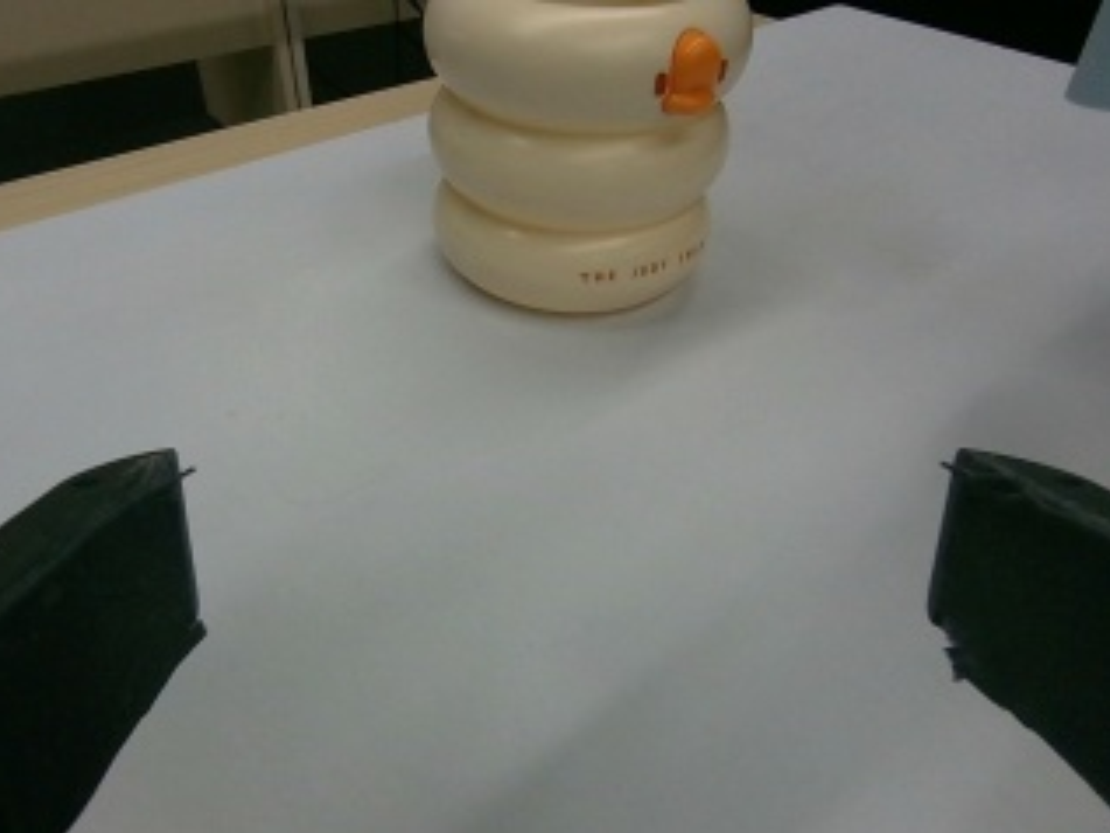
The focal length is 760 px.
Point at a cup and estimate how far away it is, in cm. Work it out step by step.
Pixel: (583, 159)
Opposite edges: (435, 157), (726, 157)
Apparent size = 726 - 435 = 291 px
Real size ~ 9.7 cm
Depth = focal length * real size / apparent size = 760 * 9.7 / 291 = 25.3 cm
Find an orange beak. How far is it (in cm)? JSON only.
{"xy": [695, 64], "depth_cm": 21.1}
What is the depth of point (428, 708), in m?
0.170
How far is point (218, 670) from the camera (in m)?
0.176
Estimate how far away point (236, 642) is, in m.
0.182
